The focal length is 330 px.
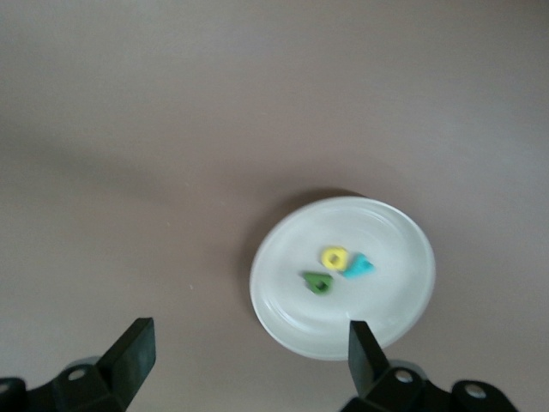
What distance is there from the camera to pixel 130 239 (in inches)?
13.71

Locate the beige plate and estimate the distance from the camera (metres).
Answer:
(389, 236), 0.357 metres

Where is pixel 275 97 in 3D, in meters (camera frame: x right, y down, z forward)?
(-0.001, -0.103, 0.312)

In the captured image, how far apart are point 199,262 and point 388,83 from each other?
0.265 m

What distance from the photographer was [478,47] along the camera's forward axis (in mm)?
309

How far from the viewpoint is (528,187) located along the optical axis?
35.8 centimetres

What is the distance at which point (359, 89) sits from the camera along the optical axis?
31.4cm

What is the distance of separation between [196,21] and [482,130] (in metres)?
0.295

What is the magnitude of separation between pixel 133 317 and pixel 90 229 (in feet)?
0.371

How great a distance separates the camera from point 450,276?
38.8 centimetres

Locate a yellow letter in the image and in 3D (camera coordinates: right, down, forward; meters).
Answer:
(333, 257), at (0.062, 0.055, 0.365)

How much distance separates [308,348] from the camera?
38.8 centimetres

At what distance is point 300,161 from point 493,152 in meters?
0.203

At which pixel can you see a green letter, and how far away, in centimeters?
(317, 282), 37.0 centimeters

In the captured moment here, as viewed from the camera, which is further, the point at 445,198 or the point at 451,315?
the point at 451,315

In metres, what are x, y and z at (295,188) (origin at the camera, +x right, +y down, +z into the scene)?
(0.019, -0.019, 0.342)

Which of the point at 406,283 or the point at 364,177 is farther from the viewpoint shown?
the point at 406,283

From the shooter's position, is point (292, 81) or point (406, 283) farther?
point (406, 283)

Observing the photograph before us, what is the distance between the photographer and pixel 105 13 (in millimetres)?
281

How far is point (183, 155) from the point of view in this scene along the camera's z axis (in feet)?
1.063
